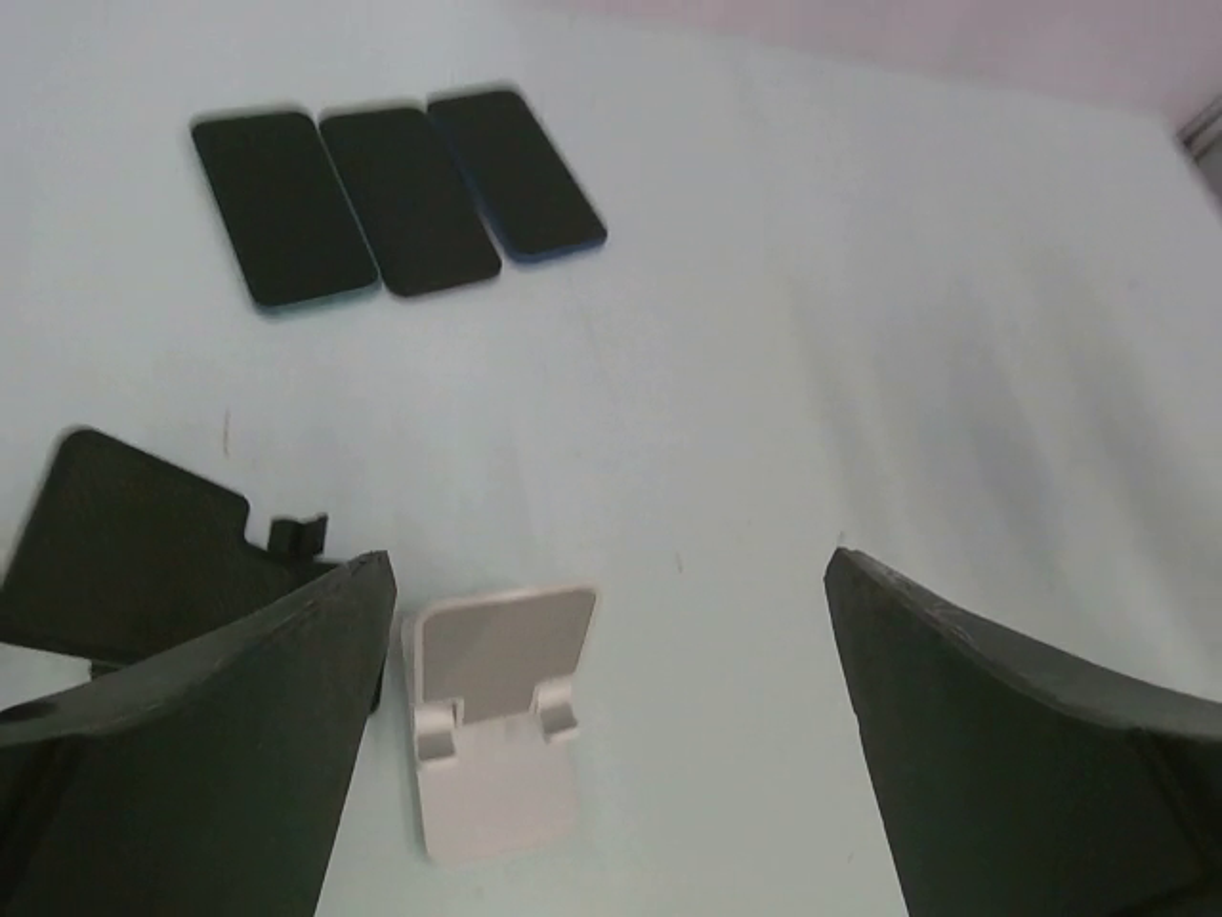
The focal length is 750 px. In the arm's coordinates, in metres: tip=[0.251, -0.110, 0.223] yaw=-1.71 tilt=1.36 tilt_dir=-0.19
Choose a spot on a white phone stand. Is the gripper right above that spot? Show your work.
White phone stand: pixel (489, 660)
Where the gripper would land: (505, 696)
Offset right in the image: about -0.010 m
Offset up in the image: about 0.008 m
Image right, in the arm's axes = (cos(yaw), sin(yaw)) = (cos(-1.71), sin(-1.71)) = (-0.139, -0.990)
Image up, in the arm's axes = (-sin(yaw), cos(yaw)) = (0.990, -0.139)
Move = offset right * image right + offset up * image up = -0.010 * (-0.139, -0.990) + 0.008 * (0.990, -0.139) = (0.009, 0.009) m
Target = tip + move = (0.251, -0.110) + (0.009, 0.009) = (0.260, -0.101) m
Length of the move = sqrt(0.009^2 + 0.009^2) = 0.013 m
Lined up (within 0.02 m)? 0.013 < 0.02, so yes
